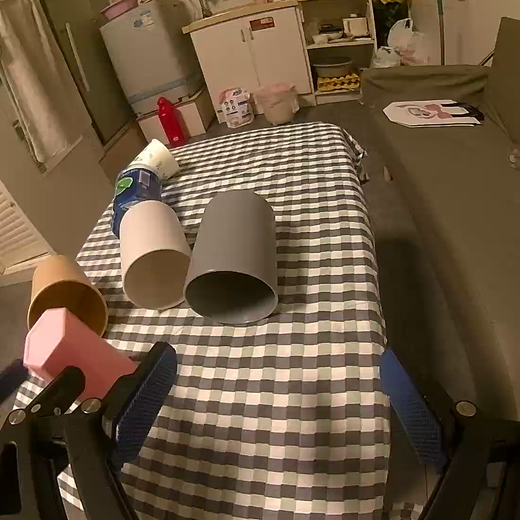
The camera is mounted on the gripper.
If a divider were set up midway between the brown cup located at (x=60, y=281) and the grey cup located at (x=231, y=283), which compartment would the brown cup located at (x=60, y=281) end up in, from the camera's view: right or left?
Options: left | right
left

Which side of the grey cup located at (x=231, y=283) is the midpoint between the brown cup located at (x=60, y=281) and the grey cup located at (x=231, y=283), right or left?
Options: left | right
left

